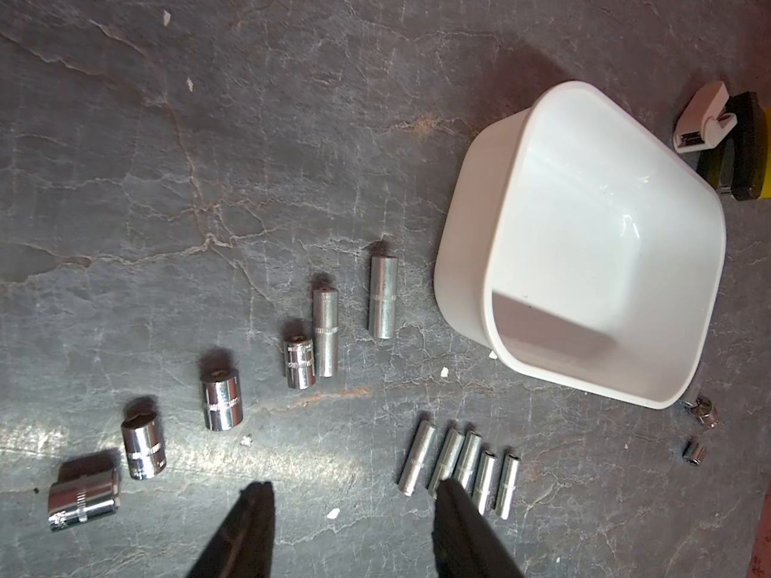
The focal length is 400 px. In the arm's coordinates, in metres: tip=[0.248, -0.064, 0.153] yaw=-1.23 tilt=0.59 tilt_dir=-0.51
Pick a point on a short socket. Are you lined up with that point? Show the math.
Short socket: at (220, 381)
Spot straight below the gripper: (236, 347)
Gap right in the image ~ -0.011 m
Gap up in the image ~ -0.011 m
Image right, in the arm's axes = (cos(yaw), sin(yaw)) = (cos(-1.23), sin(-1.23)) = (0.334, -0.942)
Image up, in the arm's axes = (-sin(yaw), cos(yaw)) = (0.942, 0.334)
Move = gap right * image right + gap up * image up = -0.011 * (0.334, -0.942) + (-0.011) * (0.942, 0.334) = (-0.014, 0.007) m
New position = tip + move = (0.248, -0.064) + (-0.014, 0.007) = (0.234, -0.057) m
Length of the move = sqrt((-0.014)**2 + 0.007**2) = 0.016 m
Lined up (within 0.02 m)? 0.016 < 0.02, so yes
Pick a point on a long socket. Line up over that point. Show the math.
Long socket: at (426, 433)
Spot straight below the gripper: (236, 347)
Gap right in the image ~ 0.125 m
Gap up in the image ~ -0.071 m
Image right, in the arm's axes = (cos(yaw), sin(yaw)) = (cos(-1.23), sin(-1.23)) = (0.334, -0.942)
Image up, in the arm's axes = (-sin(yaw), cos(yaw)) = (0.942, 0.334)
Move = gap right * image right + gap up * image up = 0.125 * (0.334, -0.942) + (-0.071) * (0.942, 0.334) = (-0.025, -0.141) m
New position = tip + move = (0.248, -0.064) + (-0.025, -0.141) = (0.223, -0.205) m
Length of the move = sqrt((-0.025)**2 + (-0.141)**2) = 0.143 m
Already lined up (within 0.02 m)? 0.143 >= 0.02, so no
